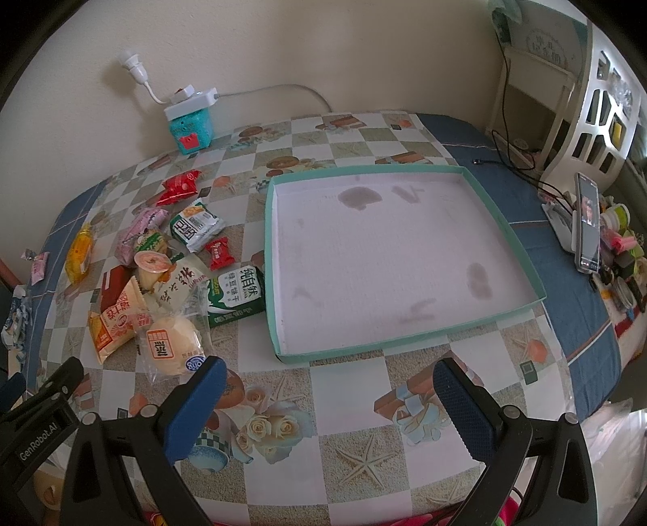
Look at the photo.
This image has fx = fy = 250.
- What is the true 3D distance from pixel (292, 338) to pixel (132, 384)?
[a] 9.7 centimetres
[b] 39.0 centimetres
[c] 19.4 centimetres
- c
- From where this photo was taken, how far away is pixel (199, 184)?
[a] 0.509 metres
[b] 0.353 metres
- b
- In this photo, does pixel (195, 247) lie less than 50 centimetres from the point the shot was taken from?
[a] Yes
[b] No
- a
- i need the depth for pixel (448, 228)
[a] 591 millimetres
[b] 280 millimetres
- b
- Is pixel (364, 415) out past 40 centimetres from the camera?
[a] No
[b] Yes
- a
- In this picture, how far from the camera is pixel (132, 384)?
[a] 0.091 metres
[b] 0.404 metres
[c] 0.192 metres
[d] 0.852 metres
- c
